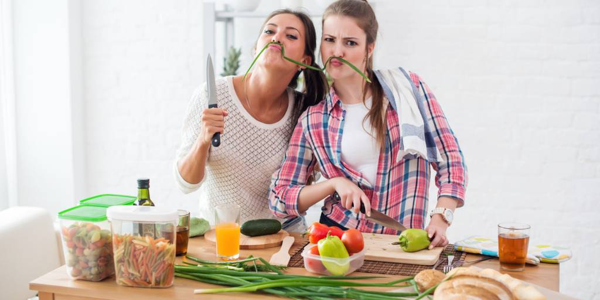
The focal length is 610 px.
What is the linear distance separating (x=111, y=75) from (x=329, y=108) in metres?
2.31

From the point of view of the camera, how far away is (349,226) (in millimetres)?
2375

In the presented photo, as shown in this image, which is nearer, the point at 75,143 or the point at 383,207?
the point at 383,207

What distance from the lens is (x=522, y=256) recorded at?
179 centimetres

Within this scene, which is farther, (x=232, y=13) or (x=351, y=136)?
(x=232, y=13)

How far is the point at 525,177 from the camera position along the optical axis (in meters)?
3.80

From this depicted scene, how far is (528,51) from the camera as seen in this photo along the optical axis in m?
3.73

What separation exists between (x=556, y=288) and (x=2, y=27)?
3.61 m

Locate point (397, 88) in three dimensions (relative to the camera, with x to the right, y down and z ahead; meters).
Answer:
(0.38, -0.24, 2.34)

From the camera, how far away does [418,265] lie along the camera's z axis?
1868mm

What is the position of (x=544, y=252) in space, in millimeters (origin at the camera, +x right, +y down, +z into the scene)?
(762, 319, 1899)

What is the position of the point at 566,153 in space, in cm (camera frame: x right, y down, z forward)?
(163, 2, 372)

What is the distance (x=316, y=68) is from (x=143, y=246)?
3.29 ft

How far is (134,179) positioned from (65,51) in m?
0.97

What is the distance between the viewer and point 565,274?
3.78 m

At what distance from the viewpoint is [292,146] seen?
2438 millimetres

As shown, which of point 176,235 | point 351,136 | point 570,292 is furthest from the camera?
point 570,292

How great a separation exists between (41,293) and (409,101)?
1.40 meters

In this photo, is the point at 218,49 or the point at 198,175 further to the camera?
the point at 218,49

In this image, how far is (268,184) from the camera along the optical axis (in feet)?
8.37

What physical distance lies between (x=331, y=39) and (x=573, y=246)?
236 centimetres

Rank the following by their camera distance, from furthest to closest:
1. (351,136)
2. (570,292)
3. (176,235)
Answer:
1. (570,292)
2. (351,136)
3. (176,235)

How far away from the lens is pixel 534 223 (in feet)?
12.5
